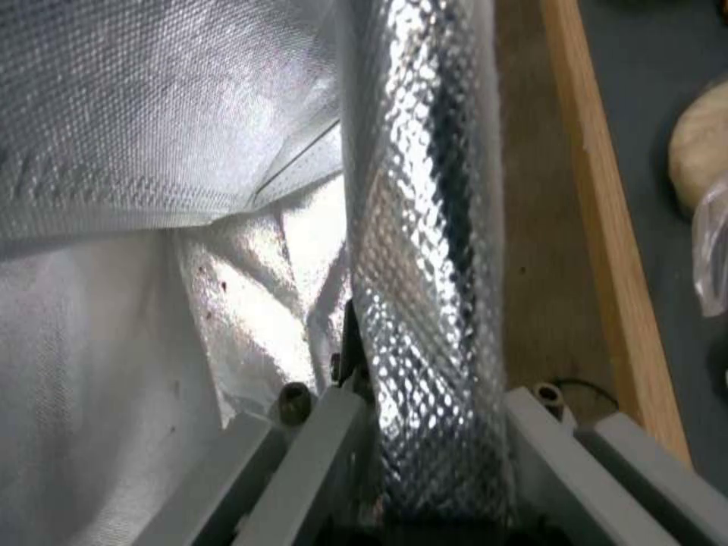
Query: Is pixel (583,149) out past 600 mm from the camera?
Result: No.
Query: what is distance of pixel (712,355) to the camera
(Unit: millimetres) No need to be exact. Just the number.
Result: 226
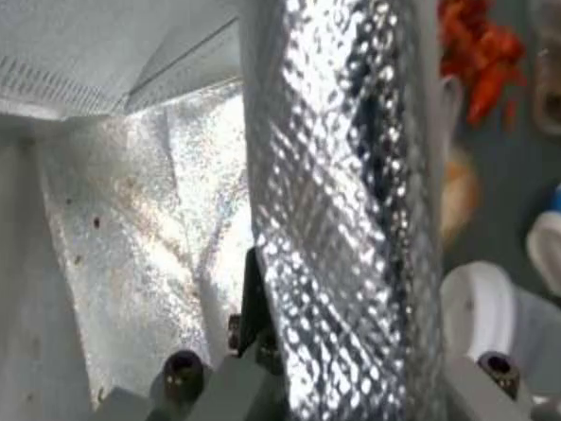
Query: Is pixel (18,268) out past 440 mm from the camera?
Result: No.
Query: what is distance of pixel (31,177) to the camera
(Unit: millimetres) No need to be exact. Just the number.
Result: 264
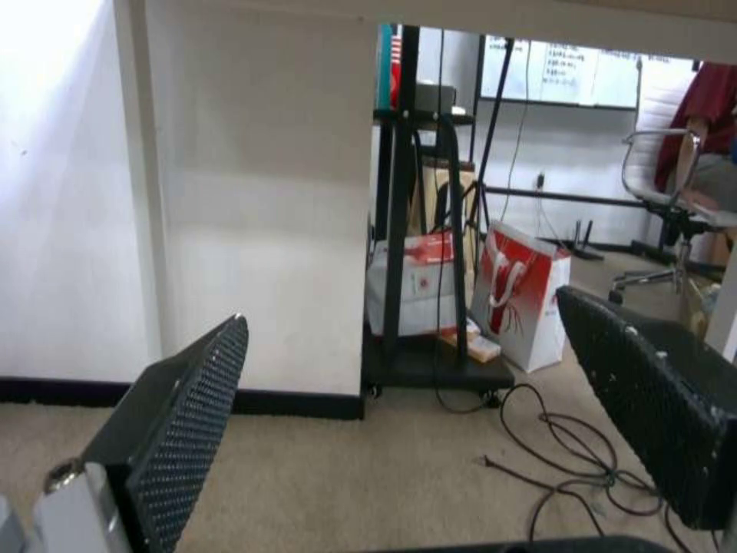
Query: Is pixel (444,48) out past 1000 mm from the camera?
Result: Yes.
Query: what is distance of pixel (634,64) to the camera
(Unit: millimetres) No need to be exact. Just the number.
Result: 2555
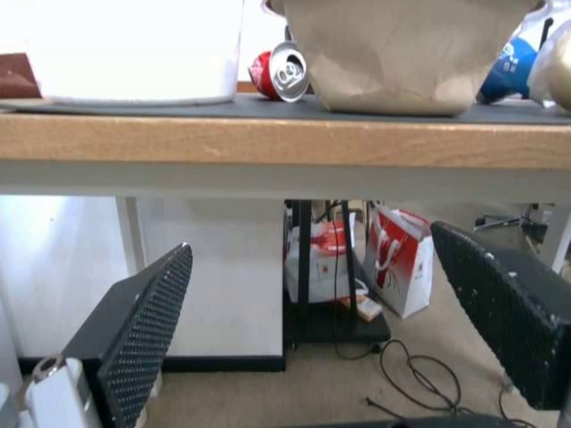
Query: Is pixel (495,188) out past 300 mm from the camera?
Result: No.
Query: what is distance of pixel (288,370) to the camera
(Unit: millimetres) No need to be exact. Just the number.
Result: 1062
